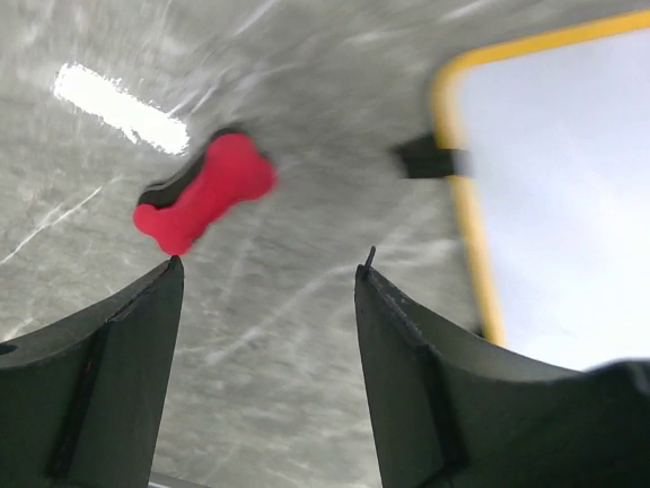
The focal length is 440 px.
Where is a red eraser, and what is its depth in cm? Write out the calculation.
Pixel: (233, 174)
Opposite edges: (149, 235), (258, 151)
Apparent span = √((258 − 149)² + (235 − 151)²) = 138 px
Physical span ≈ 7.0 cm
Depth = focal length × physical span ÷ apparent span = 440 × 7.0 ÷ 138 = 22.3 cm
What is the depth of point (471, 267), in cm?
27.7
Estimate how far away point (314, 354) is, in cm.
29.7
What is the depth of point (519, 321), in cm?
25.8
